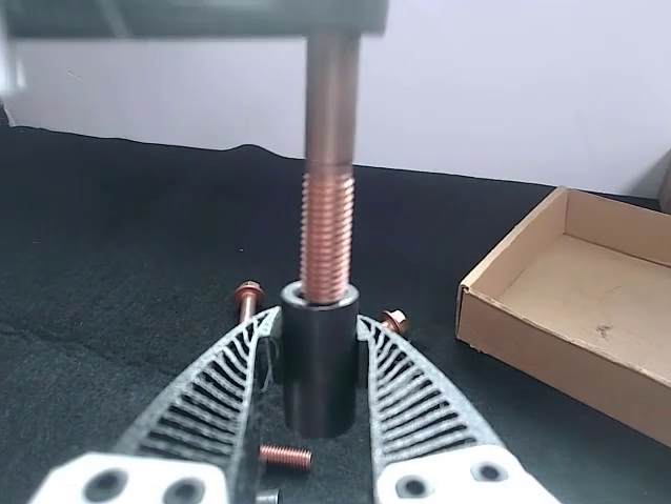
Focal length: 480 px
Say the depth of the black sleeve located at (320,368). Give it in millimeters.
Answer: 118 millimeters.
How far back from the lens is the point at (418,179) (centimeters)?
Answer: 47.1 centimeters.
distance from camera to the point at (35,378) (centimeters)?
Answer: 28.8 centimeters.
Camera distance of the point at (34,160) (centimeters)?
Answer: 57.7 centimeters.
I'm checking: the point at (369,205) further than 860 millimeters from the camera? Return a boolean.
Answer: False
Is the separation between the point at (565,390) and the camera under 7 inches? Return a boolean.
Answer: False
